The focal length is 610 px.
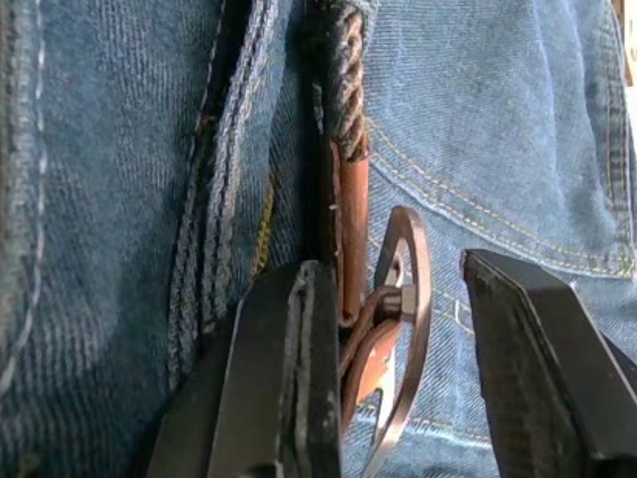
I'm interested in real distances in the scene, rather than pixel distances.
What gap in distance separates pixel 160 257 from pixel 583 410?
5.7cm

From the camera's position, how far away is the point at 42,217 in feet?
0.235

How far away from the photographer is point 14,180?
0.071 metres

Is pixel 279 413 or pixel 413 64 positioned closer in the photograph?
pixel 279 413

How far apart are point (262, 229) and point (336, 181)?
1.6cm

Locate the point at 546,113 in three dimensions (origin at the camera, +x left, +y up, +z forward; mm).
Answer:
(-91, 50, 240)

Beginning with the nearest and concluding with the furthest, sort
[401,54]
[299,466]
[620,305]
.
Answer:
[299,466]
[401,54]
[620,305]

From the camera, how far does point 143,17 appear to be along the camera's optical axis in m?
0.088

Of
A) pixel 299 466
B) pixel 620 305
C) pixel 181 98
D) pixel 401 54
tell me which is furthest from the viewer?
pixel 620 305

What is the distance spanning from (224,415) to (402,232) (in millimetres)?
54

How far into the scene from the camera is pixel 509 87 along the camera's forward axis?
8.61 inches

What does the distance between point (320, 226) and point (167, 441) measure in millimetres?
54

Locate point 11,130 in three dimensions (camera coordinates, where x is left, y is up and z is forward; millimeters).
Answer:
(36, 13, 72)

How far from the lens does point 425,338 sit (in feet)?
0.328

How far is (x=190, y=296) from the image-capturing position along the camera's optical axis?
0.282 feet

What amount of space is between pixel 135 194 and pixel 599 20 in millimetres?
295

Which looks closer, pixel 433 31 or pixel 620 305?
pixel 433 31

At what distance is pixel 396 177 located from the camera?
6.52 inches

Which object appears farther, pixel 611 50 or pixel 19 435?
pixel 611 50

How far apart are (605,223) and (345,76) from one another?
0.711ft

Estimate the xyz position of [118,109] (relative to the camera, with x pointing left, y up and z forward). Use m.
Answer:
(0.027, 0.017, 0.083)

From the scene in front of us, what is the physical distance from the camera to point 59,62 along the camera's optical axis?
0.077 meters

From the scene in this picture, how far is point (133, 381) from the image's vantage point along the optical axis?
0.077 m
